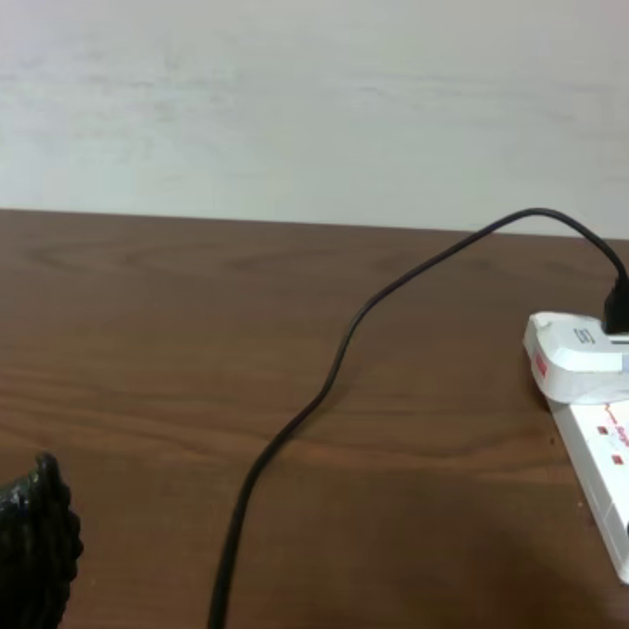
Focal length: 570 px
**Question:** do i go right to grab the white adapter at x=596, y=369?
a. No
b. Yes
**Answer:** b

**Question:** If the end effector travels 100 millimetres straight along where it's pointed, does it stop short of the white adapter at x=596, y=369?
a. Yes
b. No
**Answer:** a

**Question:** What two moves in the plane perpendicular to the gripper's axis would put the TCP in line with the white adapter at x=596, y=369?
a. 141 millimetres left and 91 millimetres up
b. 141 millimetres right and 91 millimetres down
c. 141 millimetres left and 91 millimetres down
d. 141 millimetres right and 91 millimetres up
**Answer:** b

